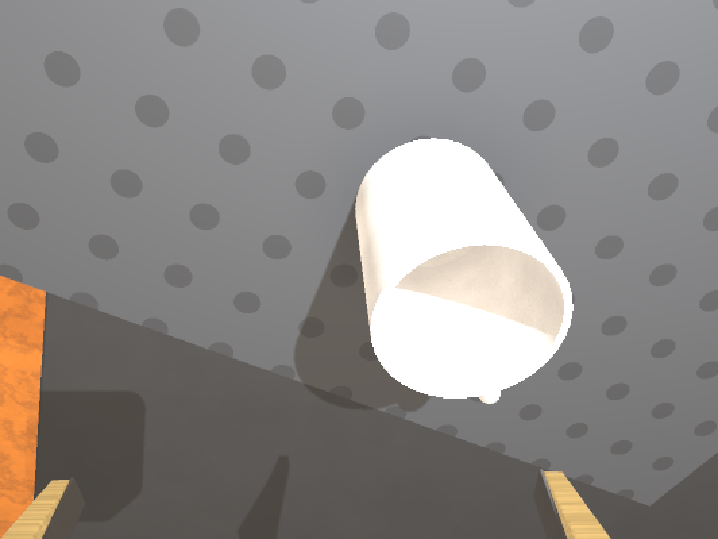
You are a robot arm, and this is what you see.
[request] Tell me the distance from the camera to the mug at x=462, y=293. Answer in centimeters.
[reply] roughly 27.8 cm
[request] How far from the camera would you say the spot at pixel x=66, y=384 is (centimeters)?
[reply] roughly 33.9 cm
[request] Estimate depth: the spot at pixel x=10, y=481. Answer in centimeters.
[reply] roughly 144.2 cm
